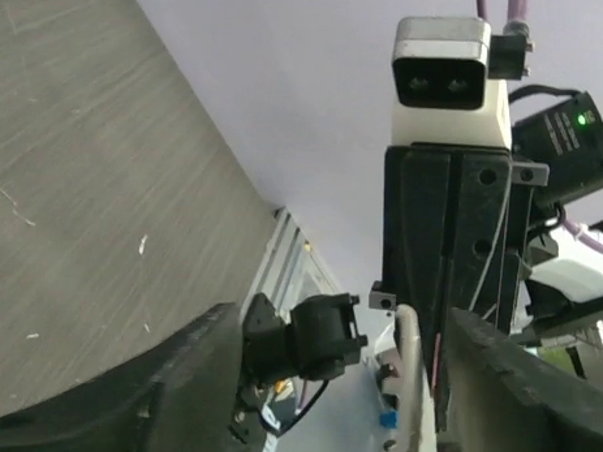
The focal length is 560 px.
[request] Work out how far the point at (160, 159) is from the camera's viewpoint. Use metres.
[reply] The depth is 0.680 metres.
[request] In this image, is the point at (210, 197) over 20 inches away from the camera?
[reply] yes
